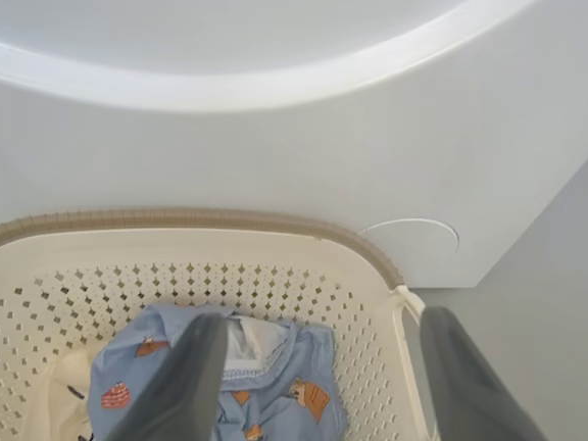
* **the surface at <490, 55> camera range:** 268 millimeters
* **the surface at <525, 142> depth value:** 327 millimeters
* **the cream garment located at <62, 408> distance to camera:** 360 millimeters
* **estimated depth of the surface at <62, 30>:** 256 millimeters
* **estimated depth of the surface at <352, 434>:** 384 millimeters
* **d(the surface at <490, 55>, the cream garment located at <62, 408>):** 359 millimeters
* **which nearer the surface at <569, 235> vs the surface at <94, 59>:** The surface at <94, 59>
